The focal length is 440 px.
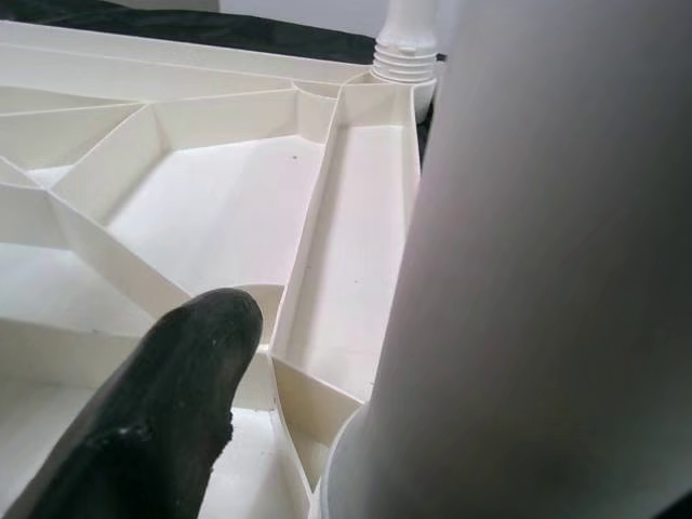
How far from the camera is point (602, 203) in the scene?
46 millimetres

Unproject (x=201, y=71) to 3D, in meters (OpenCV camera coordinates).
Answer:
(-0.113, -0.143, 0.344)

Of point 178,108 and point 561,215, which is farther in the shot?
point 178,108

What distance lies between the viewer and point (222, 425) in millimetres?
72

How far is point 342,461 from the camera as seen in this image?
0.082 meters

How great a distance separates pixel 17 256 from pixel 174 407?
165mm

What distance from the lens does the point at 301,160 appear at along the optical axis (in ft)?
0.981

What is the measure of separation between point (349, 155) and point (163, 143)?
12.1 cm

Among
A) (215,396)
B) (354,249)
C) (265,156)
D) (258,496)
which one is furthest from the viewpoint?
(265,156)

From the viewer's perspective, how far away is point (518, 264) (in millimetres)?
53

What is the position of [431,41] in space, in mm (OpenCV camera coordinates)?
(64, -159, 328)

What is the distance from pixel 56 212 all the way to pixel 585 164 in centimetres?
19.9

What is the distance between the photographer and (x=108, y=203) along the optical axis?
0.223 meters

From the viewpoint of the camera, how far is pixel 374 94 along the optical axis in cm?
32.6

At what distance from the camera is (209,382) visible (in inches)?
2.75

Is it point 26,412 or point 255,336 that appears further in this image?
point 26,412

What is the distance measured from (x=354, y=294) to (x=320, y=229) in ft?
0.155

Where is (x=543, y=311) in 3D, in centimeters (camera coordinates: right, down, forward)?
(2.5, 0.7, 5.5)

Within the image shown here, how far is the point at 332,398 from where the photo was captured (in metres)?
0.117

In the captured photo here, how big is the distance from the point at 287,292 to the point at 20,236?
0.411 ft

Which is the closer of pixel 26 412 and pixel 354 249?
pixel 26 412

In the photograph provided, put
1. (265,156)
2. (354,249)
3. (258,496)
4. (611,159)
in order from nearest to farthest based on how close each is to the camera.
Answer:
(611,159) < (258,496) < (354,249) < (265,156)

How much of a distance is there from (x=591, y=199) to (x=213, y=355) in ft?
0.194
